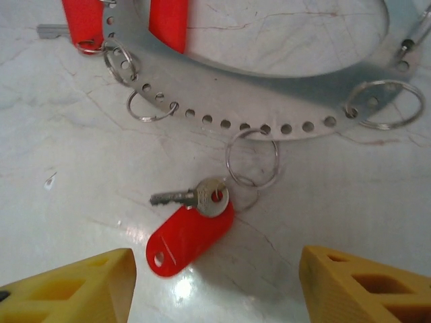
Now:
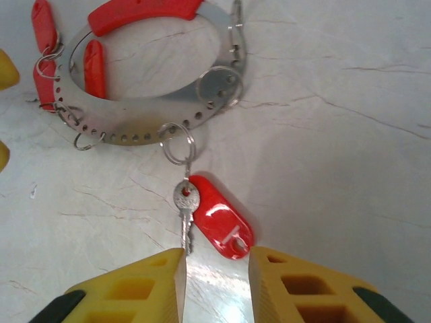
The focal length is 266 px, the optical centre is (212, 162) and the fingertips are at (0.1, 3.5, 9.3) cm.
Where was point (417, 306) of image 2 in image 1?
out of view
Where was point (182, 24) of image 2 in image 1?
[337, 1]
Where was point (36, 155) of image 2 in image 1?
[59, 131]
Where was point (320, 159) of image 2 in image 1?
out of view
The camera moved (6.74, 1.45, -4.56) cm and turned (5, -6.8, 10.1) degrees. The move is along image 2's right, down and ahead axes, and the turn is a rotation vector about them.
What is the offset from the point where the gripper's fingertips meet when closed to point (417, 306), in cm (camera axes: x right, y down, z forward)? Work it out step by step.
Same point in image 1: out of view, so can't triangulate
Estimated depth ≈ 9.8 cm
Right of the camera ≈ 7.7 cm
Down from the camera ≈ 5.4 cm
Offset = (right, down, depth) - fingertips = (7.7, 5.4, 9.8) - (0.1, 3.5, 9.3) = (7.6, 1.9, 0.5) cm
Is that point where the fingertips would close? no
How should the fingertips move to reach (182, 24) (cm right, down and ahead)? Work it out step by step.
Same point in image 1: (337, 1)
Lens distortion: small
With the camera's turn undone = (337, 1) rotated by (-5, 6.8, -10.1) degrees = (341, 1)
Parallax in x = 341 - 182 = 159 px
Pixels from centre = 341 - 212 = 129 px
Depth = (focal length · move right - pixels from centre · move ahead) / parallax = (266 · 6.74 - 129 · (-4.56)) / 159 = (1792.84 - (-588.24)) / 159 = 2381.08 / 159 = 15.0 cm
Right of the camera = (x - centre x) · depth / focal length = (182 - 212) · 15.0 / 266 = -1.7 cm
Down from the camera = (y - centre y) · depth / focal length = (24 - 162) · 15.0 / 266 = -7.8 cm
Offset = (right, down, depth) - fingertips = (-1.7, -7.8, 15.0) - (0.1, 3.5, 9.3) = (-1.8, -11.3, 5.7) cm
Is that point where the fingertips would close? no
